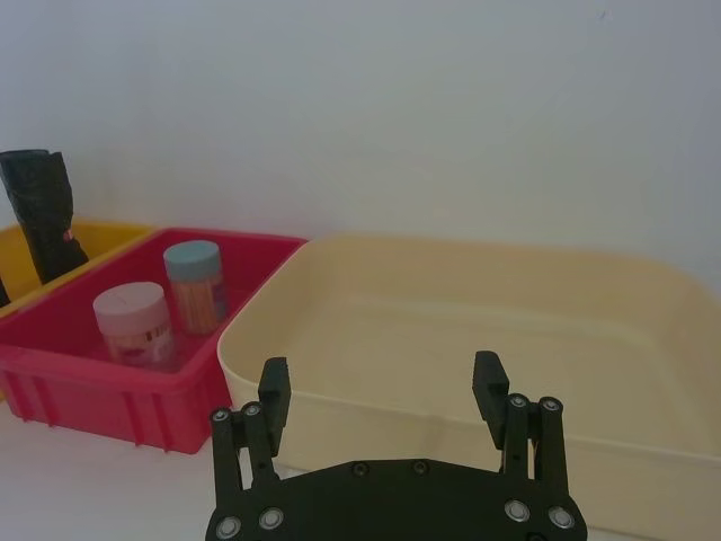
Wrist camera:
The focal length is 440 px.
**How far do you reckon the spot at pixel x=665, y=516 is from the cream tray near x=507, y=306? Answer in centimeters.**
24.3 centimeters.

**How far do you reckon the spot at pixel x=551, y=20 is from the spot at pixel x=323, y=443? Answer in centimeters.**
35.8 centimeters.

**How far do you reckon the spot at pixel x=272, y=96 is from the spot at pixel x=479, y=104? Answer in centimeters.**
20.5 centimeters.

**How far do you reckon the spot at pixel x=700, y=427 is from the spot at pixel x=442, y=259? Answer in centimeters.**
24.7 centimeters.

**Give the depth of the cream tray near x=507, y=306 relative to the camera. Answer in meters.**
0.448 meters.

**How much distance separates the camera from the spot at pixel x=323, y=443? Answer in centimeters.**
24.5 centimeters.

